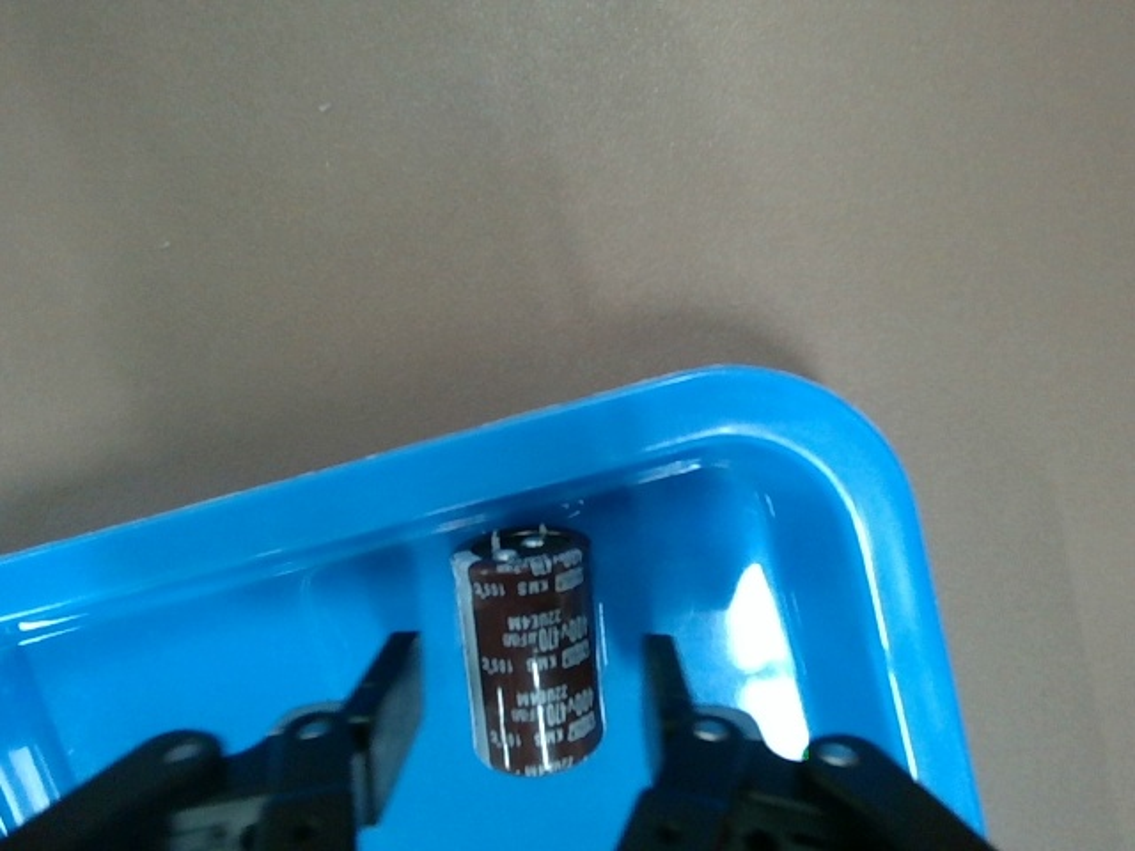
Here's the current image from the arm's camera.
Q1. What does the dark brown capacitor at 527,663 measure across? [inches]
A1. Approximately 1.1 in.

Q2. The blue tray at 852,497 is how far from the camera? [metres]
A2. 0.126 m, roughly.

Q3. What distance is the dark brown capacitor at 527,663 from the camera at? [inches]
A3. That's 5.4 in.

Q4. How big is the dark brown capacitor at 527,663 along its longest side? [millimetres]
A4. Around 51 mm long.

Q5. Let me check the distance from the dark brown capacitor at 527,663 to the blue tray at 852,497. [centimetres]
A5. The distance is about 7.0 cm.

